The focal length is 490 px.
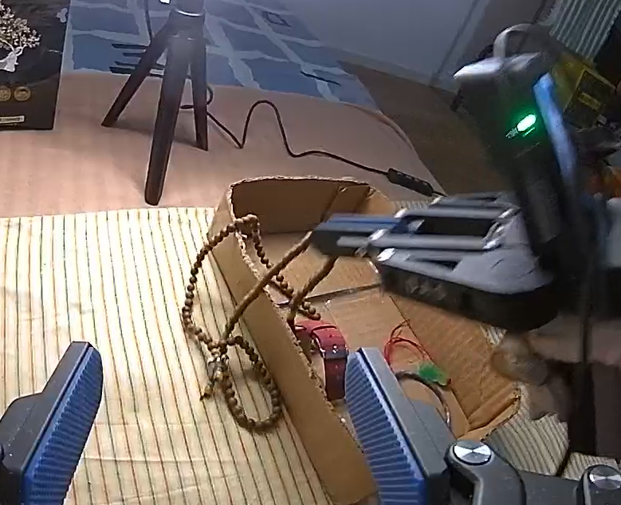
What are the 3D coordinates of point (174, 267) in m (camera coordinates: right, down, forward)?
(-0.110, 0.013, 0.389)

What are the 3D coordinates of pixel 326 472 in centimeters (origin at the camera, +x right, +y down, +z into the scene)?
(1.5, 14.5, 30.3)

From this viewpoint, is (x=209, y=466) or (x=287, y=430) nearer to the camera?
(x=209, y=466)

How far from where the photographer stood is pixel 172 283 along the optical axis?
377 millimetres

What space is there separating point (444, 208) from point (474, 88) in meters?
0.111

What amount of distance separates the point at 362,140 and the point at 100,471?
57.4 centimetres

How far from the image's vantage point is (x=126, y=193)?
0.429 meters

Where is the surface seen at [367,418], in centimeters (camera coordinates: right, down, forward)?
(1.3, 3.7, 10.5)

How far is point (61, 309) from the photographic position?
315 millimetres

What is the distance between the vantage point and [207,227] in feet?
1.435

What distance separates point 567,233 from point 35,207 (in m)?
0.387

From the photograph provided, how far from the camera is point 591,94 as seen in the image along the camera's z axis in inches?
79.98

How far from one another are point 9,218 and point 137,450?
0.725ft

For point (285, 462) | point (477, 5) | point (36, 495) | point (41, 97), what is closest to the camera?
point (36, 495)

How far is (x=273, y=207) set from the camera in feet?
1.428

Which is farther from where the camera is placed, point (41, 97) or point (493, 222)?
point (41, 97)

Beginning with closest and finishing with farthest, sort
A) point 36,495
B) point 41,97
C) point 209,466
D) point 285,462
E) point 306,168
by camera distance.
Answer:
point 36,495 < point 209,466 < point 285,462 < point 41,97 < point 306,168

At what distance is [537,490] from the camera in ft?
0.256

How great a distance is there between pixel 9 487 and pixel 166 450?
0.234 m

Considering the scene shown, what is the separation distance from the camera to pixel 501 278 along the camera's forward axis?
0.611ft

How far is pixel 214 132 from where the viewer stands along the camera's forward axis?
563mm

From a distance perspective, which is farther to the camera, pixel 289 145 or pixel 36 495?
pixel 289 145

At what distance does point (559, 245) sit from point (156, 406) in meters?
0.253
